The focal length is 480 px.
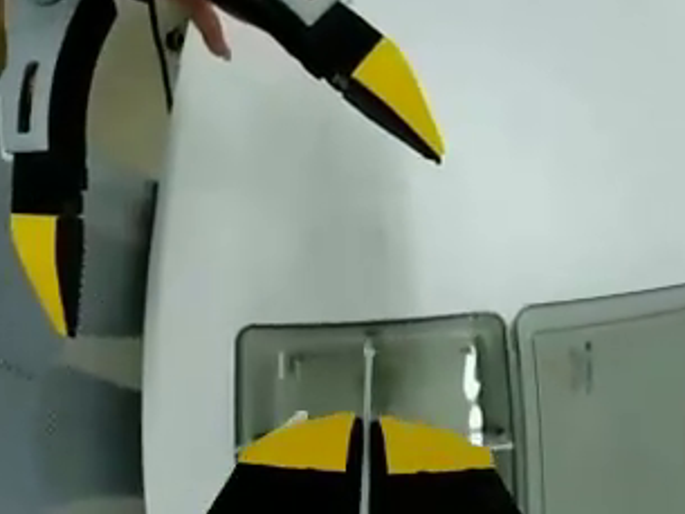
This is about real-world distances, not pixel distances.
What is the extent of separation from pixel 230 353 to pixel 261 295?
0.04 meters

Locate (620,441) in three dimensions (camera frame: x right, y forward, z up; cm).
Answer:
(12.8, 18.3, -9.0)

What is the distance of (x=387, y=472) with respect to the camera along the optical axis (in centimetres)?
8.6

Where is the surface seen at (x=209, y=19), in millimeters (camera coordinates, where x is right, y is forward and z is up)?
(-67, 206, 115)

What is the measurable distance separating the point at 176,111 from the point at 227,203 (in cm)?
9.3

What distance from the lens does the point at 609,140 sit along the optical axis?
25.1cm

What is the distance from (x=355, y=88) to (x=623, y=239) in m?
0.18

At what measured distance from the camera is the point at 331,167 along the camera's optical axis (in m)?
0.28

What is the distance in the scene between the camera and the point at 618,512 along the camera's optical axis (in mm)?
172

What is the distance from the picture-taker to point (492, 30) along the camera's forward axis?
289 millimetres

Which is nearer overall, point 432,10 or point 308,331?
point 308,331

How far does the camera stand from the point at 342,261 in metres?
0.26

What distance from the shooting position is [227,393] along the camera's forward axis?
0.25 m

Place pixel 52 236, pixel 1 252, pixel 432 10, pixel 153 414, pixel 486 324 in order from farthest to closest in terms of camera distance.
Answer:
pixel 432 10, pixel 153 414, pixel 1 252, pixel 486 324, pixel 52 236

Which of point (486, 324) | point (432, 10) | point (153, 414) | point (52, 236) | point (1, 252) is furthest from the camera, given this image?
point (432, 10)

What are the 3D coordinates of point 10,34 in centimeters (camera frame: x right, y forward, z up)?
(-13.0, 13.5, 8.1)

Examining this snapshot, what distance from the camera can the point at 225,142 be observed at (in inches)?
11.85

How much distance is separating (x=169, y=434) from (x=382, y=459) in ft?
0.67

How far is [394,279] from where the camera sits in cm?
25.4

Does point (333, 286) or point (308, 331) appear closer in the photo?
point (308, 331)

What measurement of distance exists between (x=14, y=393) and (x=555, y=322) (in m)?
0.30

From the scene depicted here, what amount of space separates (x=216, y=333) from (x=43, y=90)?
0.16 m

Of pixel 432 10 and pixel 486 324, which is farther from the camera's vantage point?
pixel 432 10
